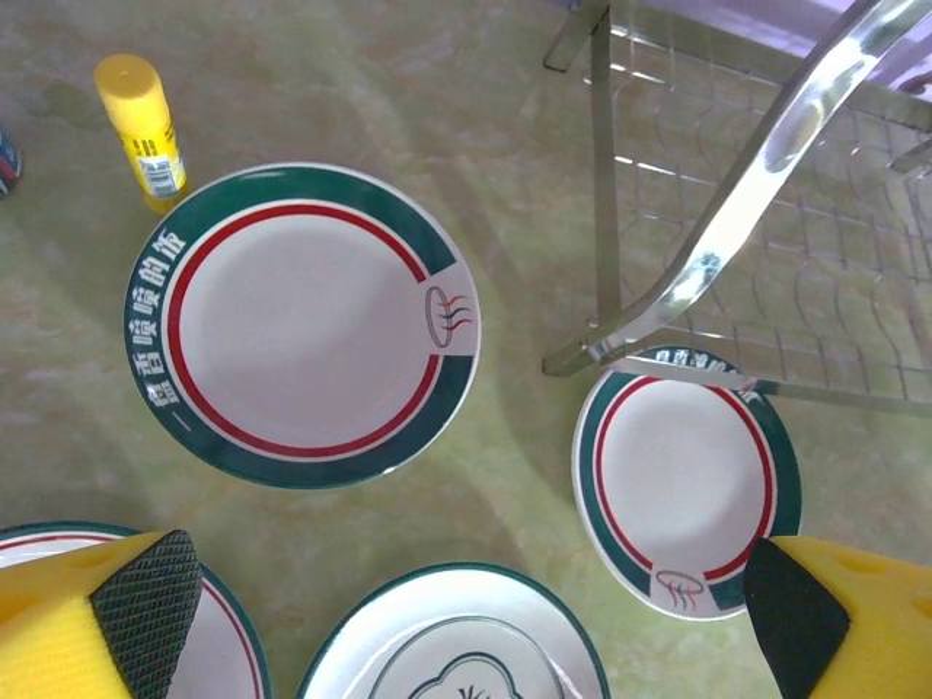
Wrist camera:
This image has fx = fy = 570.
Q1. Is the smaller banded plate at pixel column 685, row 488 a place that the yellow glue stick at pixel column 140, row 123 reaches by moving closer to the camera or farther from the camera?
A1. Farther.

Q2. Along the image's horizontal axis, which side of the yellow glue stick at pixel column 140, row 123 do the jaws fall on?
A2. Right.

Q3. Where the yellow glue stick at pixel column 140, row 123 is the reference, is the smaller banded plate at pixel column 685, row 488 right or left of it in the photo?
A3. Right.

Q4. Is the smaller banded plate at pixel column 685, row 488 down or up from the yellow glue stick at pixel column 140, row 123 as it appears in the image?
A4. Down.

